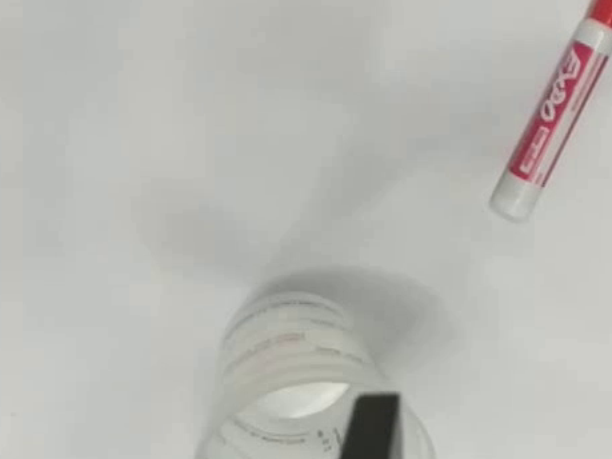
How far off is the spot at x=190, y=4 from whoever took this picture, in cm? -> 40.4
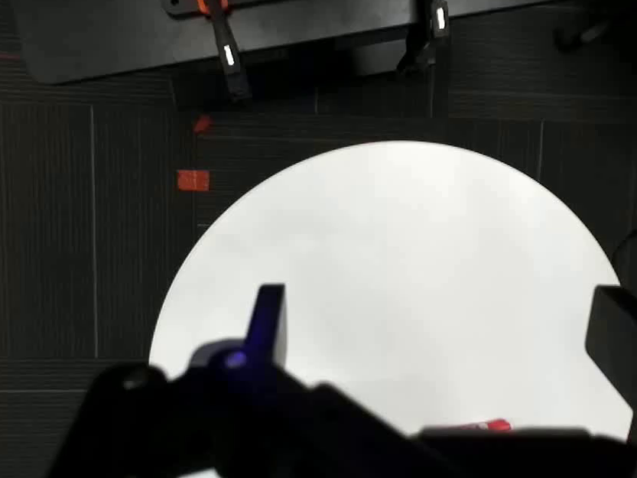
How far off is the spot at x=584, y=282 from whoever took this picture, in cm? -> 68.0
